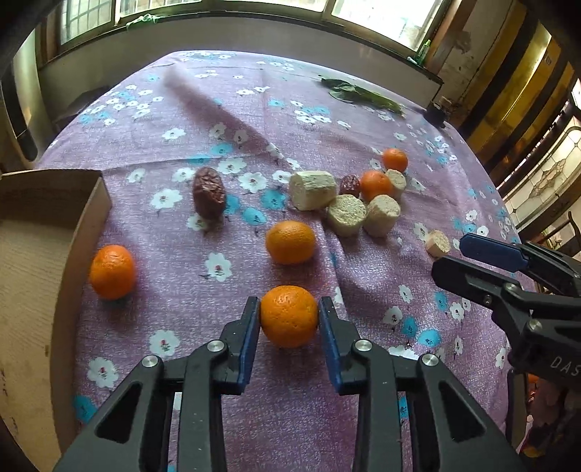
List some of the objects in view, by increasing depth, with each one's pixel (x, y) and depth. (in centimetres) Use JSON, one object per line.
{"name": "brown dried date", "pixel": [208, 191], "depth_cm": 14.8}
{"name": "beige cylindrical chunk", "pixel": [309, 190], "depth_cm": 16.2}
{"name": "beige cylindrical chunk", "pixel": [383, 211], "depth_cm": 17.0}
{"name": "beige cylindrical chunk", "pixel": [346, 214], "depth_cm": 17.0}
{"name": "beige cylindrical chunk", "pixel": [437, 244], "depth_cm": 19.0}
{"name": "brown dried date", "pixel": [350, 184], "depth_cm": 19.0}
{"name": "beige cylindrical chunk", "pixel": [397, 179], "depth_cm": 21.4}
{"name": "green leaf", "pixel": [342, 90], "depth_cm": 34.6}

